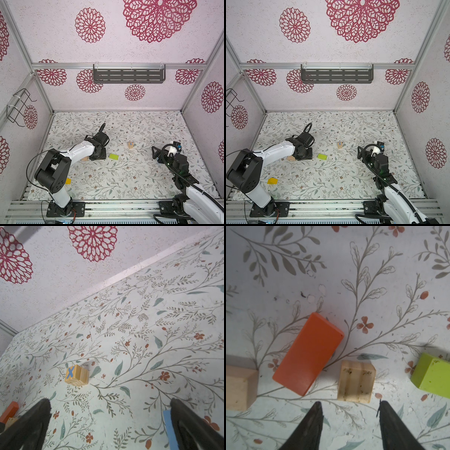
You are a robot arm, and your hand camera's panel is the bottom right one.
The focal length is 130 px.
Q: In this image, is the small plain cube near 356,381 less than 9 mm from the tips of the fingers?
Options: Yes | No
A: No
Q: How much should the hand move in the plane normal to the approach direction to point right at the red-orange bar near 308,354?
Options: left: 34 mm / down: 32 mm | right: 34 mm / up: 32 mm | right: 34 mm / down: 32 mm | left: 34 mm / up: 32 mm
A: left: 34 mm / up: 32 mm
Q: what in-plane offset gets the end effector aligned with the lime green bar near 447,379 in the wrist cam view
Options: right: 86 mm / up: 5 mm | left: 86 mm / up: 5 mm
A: right: 86 mm / up: 5 mm
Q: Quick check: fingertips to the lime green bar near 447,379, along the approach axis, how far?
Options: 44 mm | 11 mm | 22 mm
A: 22 mm
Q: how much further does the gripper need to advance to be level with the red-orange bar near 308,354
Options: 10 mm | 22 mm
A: 22 mm
